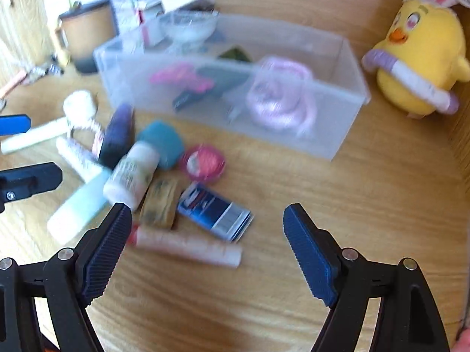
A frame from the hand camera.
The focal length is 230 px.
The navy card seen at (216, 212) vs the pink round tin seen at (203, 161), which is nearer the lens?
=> navy card
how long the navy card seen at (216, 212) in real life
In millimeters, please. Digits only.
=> 52
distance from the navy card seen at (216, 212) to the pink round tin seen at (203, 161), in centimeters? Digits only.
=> 4.4
